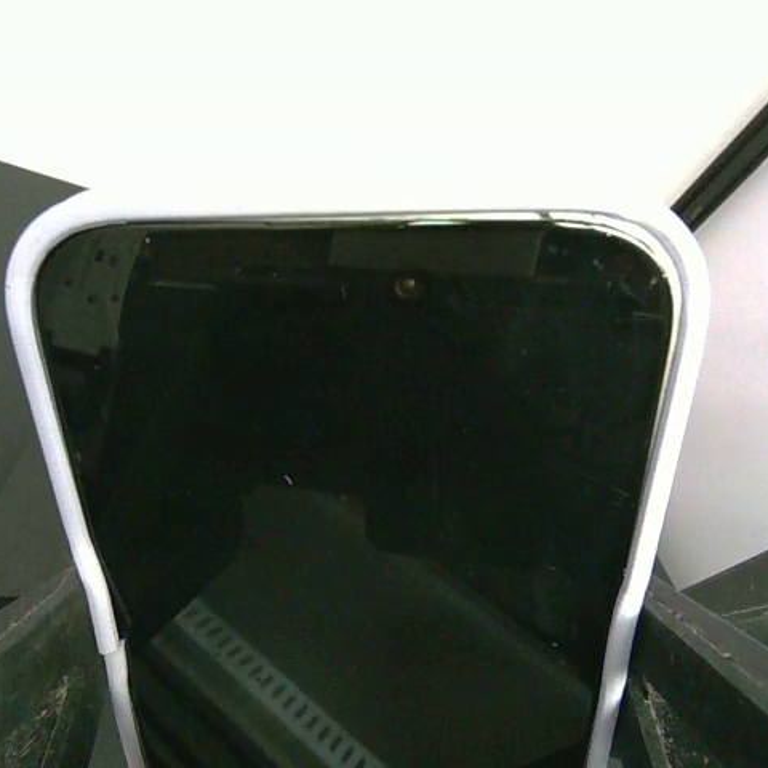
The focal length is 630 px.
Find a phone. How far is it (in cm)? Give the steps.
Position in the image: (362, 447)
Opposite edges: (53, 480), (669, 486)
Size in the image = sqrt((669 - 53)^2 + (486 - 480)^2) = 616 px
Real size ≈ 7.8 cm
Distance from the camera = focal length * real size / size in the image = 630 * 7.8 / 616 = 8.0 cm
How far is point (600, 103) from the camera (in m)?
0.619
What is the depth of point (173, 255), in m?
0.072
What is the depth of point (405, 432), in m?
0.077
